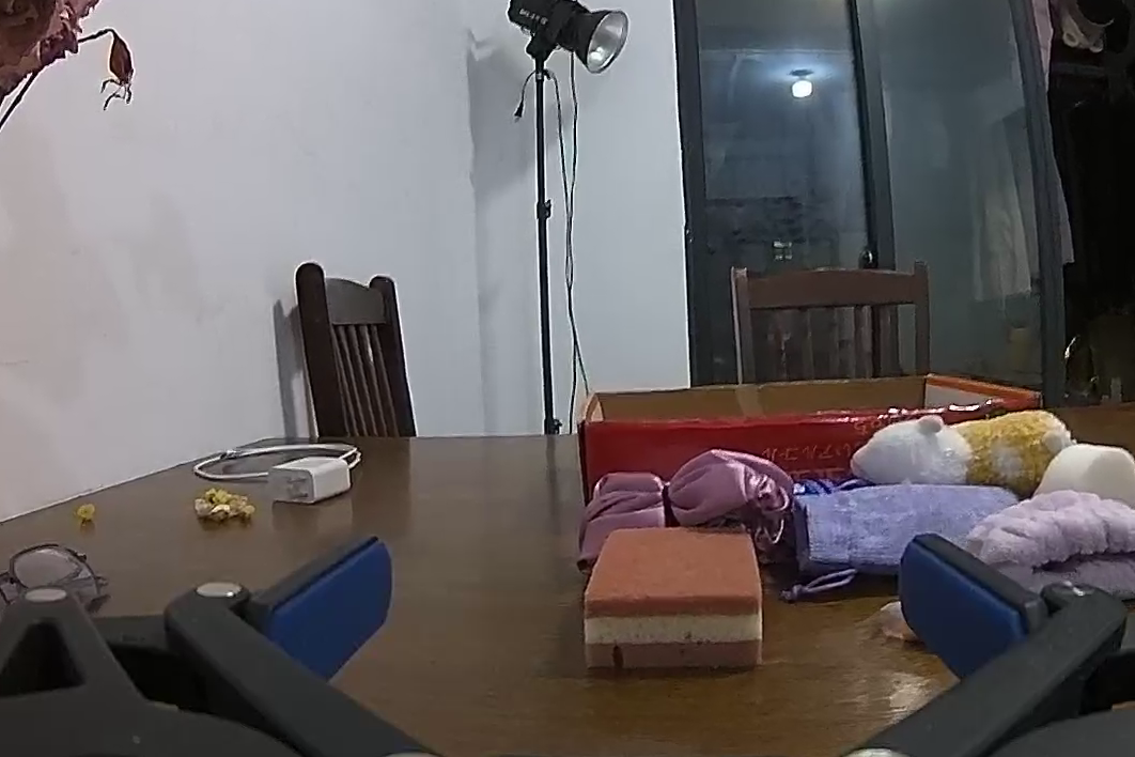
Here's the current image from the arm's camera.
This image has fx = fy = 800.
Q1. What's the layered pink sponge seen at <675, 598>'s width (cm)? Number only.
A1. 7.0

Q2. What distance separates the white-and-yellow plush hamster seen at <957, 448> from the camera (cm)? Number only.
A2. 44.7

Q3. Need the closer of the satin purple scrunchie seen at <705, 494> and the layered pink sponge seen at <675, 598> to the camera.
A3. layered pink sponge

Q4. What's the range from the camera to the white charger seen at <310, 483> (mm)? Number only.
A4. 589

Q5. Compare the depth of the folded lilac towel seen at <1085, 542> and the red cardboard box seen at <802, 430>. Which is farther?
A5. red cardboard box

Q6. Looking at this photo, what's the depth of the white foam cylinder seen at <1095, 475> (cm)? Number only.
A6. 36.5

